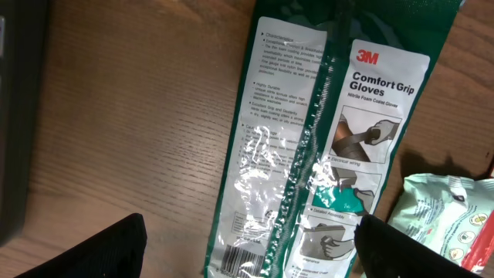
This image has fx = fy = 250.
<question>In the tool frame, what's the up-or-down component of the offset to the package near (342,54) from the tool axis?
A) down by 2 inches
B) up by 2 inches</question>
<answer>B</answer>
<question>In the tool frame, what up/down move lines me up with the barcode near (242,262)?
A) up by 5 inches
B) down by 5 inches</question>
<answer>B</answer>
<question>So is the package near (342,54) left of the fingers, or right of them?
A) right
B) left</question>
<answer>A</answer>
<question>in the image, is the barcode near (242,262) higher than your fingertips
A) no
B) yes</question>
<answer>A</answer>
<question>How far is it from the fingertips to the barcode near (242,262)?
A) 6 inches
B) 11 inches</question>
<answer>A</answer>
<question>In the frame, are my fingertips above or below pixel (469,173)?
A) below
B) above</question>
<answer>A</answer>
